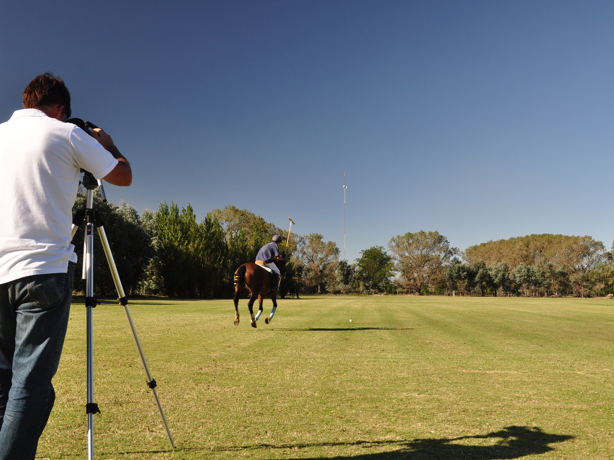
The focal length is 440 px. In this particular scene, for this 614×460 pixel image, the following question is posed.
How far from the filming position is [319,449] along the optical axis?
398 cm

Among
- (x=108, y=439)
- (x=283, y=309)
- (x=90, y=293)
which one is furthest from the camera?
(x=283, y=309)

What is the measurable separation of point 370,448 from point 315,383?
265 centimetres

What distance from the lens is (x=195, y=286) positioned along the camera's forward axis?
59.9 meters

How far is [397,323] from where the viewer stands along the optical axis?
1825cm

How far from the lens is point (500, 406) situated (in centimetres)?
560

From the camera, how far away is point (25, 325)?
93.8 inches

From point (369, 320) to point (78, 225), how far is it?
17.3 meters

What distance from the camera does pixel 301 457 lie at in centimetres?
379

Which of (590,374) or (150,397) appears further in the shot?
(590,374)

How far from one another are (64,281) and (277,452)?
2431mm

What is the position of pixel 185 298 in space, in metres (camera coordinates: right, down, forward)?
(-15.15, 8.58, 54.50)

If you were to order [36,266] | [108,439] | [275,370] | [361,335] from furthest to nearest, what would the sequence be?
[361,335]
[275,370]
[108,439]
[36,266]

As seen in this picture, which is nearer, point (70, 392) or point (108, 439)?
point (108, 439)

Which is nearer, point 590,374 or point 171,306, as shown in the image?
point 590,374

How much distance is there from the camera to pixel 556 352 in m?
10.6

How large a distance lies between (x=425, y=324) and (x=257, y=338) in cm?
836

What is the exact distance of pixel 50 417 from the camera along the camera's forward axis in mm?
4669

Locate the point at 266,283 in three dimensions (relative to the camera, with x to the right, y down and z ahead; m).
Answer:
(-1.41, 1.87, 15.25)

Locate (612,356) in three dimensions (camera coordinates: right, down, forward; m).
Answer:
(7.04, 2.92, 10.25)

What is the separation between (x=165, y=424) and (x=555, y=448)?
3590 millimetres

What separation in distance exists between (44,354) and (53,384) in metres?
4.76

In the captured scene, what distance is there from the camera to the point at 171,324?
1538 cm
